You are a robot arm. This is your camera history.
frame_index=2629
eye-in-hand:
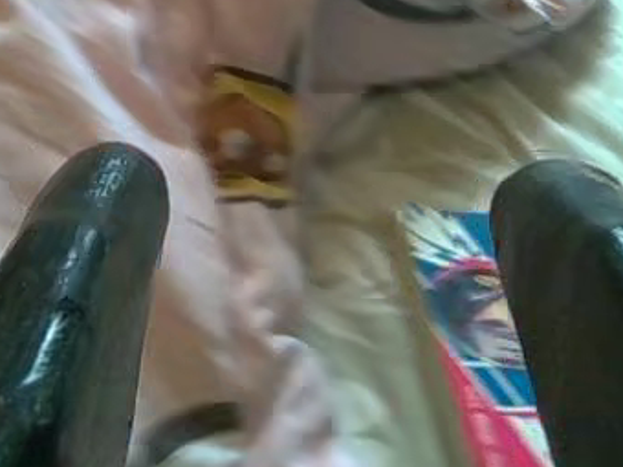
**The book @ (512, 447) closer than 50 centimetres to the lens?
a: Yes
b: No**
a: Yes

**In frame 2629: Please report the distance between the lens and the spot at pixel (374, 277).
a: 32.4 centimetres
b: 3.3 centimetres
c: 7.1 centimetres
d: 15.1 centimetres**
a: 32.4 centimetres

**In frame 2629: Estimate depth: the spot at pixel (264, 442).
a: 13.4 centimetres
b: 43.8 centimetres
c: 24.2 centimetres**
c: 24.2 centimetres

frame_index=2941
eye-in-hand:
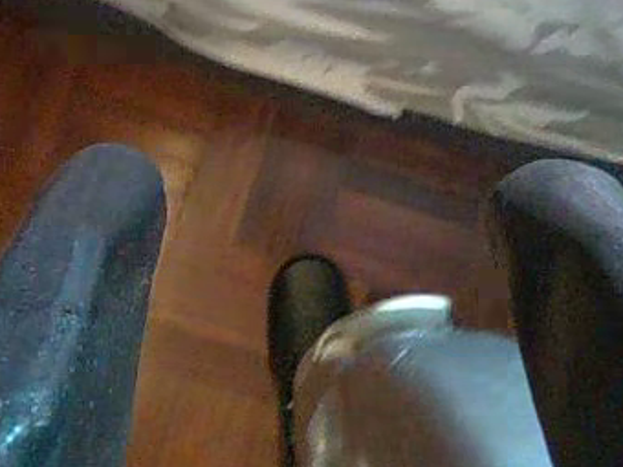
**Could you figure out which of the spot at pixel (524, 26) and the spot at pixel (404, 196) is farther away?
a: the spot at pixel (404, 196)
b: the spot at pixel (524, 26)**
a: the spot at pixel (404, 196)

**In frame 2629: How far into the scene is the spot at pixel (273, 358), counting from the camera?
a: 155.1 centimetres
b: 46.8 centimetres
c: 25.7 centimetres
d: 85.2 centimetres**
c: 25.7 centimetres

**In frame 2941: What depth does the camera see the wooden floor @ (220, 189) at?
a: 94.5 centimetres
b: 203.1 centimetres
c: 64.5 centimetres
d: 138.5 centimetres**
c: 64.5 centimetres

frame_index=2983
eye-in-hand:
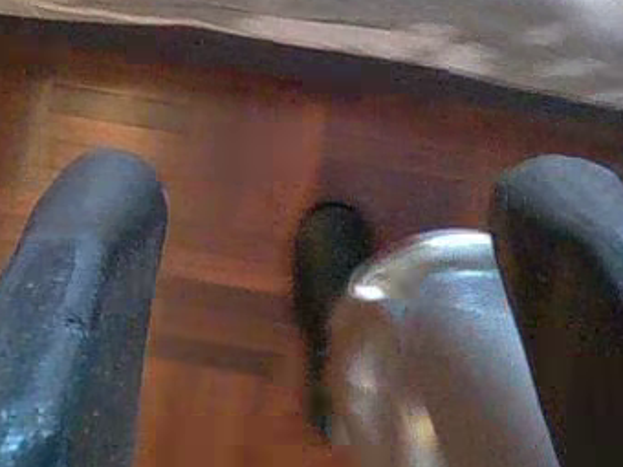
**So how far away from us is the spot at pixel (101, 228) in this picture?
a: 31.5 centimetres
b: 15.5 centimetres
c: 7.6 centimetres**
c: 7.6 centimetres

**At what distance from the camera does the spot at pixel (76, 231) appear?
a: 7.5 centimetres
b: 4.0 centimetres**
a: 7.5 centimetres

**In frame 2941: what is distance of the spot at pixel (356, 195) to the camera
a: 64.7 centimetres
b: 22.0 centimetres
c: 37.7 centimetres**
a: 64.7 centimetres

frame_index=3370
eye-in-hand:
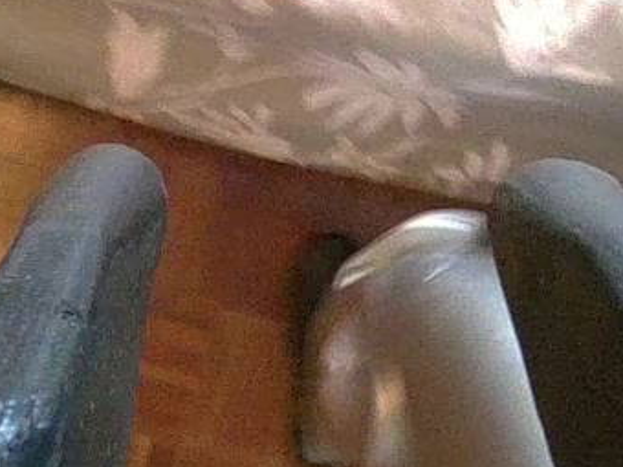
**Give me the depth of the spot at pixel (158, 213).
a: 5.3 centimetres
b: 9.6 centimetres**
b: 9.6 centimetres

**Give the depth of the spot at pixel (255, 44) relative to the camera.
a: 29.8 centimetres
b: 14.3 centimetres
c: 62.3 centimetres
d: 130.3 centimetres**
a: 29.8 centimetres

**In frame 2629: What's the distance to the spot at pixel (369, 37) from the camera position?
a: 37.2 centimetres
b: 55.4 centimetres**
a: 37.2 centimetres

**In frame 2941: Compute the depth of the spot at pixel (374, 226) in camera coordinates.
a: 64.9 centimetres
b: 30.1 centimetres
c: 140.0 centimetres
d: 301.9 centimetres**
a: 64.9 centimetres

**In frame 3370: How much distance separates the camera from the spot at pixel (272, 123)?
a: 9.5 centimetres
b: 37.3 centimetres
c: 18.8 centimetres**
b: 37.3 centimetres

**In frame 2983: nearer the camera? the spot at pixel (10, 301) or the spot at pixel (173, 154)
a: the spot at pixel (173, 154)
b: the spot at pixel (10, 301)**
b: the spot at pixel (10, 301)

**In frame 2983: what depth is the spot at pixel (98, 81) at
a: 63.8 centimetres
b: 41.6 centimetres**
a: 63.8 centimetres

